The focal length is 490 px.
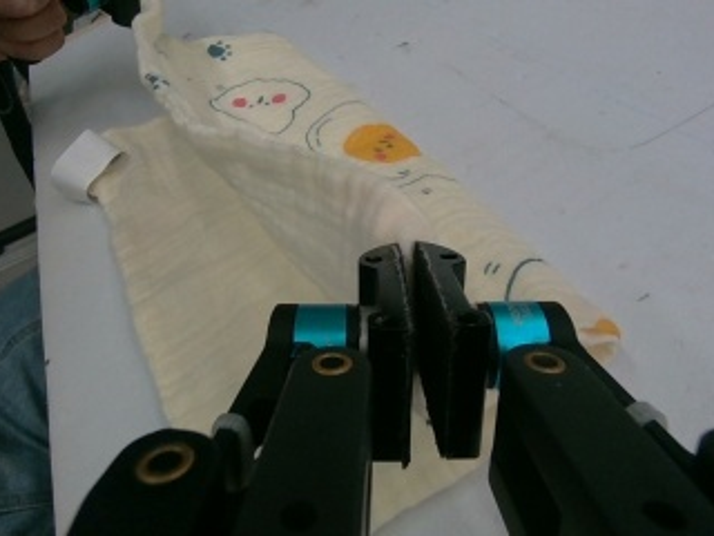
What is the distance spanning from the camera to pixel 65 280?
0.850 ft

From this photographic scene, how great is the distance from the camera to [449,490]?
0.15 metres

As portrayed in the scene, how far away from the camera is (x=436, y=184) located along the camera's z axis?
0.21m

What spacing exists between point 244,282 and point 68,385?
0.09 meters

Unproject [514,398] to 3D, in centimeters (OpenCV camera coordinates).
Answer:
(2.1, 1.8, 6.6)

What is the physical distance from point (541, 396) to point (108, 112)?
0.39 m

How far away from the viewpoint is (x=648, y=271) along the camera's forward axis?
176 millimetres

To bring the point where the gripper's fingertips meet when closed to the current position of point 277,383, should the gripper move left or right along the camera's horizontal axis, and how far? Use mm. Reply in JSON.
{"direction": "left", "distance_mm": 21}

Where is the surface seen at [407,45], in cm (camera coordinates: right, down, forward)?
(3.2, -14.4, 31.3)

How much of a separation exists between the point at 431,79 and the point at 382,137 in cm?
7.3

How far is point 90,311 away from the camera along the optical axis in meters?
0.24

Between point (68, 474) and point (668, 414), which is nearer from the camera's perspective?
point (668, 414)

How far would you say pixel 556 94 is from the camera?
0.25 metres

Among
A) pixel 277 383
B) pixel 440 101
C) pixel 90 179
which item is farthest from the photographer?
pixel 90 179

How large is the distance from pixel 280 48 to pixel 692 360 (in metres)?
0.28

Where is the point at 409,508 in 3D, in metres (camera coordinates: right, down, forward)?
(0.016, 0.074, 0.149)

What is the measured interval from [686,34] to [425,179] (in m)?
0.17

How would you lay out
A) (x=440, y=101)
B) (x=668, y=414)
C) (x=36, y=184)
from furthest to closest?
(x=36, y=184) > (x=440, y=101) > (x=668, y=414)

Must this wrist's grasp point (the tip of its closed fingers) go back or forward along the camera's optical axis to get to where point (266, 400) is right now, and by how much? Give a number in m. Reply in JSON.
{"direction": "back", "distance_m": 0.040}

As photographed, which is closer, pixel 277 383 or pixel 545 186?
pixel 277 383

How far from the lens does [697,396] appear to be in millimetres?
147

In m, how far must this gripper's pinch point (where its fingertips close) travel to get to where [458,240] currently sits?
0.08

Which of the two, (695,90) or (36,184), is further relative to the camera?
(36,184)

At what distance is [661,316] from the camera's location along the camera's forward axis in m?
0.17

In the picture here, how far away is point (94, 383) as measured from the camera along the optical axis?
21.1 cm

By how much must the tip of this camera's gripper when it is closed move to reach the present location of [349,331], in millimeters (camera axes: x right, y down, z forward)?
(-10, 5, -27)
